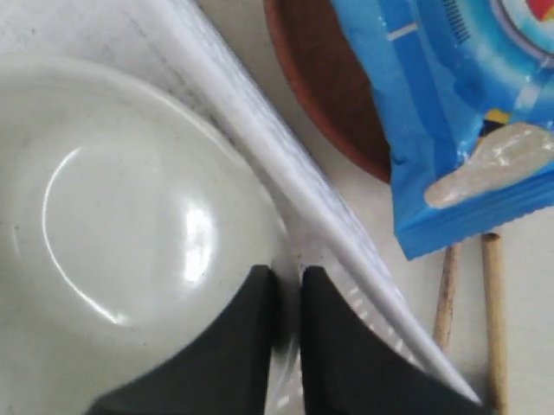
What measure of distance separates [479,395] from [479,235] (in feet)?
0.243

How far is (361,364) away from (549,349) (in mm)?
144

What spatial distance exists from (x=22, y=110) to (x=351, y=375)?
114mm

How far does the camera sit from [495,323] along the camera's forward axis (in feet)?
0.558

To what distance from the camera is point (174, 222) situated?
14.5 cm

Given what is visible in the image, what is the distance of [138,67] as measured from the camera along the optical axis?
0.460 ft

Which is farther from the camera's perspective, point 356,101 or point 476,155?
point 356,101

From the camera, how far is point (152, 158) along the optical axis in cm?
13.7

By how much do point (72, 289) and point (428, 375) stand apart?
0.417 ft

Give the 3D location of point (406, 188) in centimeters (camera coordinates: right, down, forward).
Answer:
(3.9, -0.1, 12.8)

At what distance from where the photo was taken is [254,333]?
0.276 ft

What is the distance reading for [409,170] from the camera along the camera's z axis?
125mm

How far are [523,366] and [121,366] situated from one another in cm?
15.7

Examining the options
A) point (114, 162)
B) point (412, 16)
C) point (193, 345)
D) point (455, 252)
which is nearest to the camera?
point (193, 345)

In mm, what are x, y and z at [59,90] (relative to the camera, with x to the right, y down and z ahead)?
(-60, -28, 119)

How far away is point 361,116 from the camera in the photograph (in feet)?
0.461

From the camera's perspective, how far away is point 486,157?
0.368 ft

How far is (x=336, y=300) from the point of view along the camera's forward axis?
0.318ft

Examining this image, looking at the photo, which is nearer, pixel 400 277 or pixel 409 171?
pixel 409 171

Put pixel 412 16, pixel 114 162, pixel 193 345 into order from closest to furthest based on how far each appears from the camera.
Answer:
pixel 193 345
pixel 412 16
pixel 114 162

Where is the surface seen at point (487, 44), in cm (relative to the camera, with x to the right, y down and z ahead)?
(4.9, -3.4, 10.0)

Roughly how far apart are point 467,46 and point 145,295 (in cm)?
12.6

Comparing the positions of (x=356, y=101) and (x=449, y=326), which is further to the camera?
(x=449, y=326)
